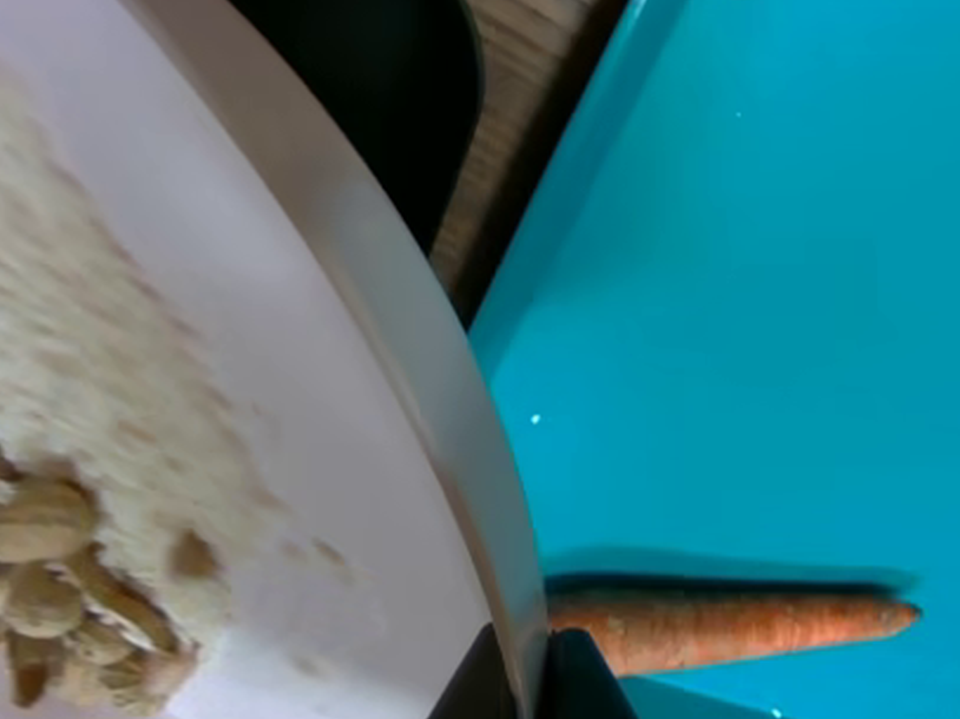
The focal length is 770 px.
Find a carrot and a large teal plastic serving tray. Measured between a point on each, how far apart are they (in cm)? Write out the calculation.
Carrot: at (661, 632), depth ≈ 24.4 cm
Large teal plastic serving tray: at (880, 328), depth ≈ 21.1 cm
Offset in the image plane ≈ 10.9 cm
Depth offset = 24.4 - 21.1 = 3.3 cm
Straight-line distance = √(offset in the image plane² + depth offset²) = √(10.9² + 3.3²) = 11.4 cm
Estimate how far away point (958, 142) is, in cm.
18.5
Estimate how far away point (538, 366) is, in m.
0.214
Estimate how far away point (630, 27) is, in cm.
16.4
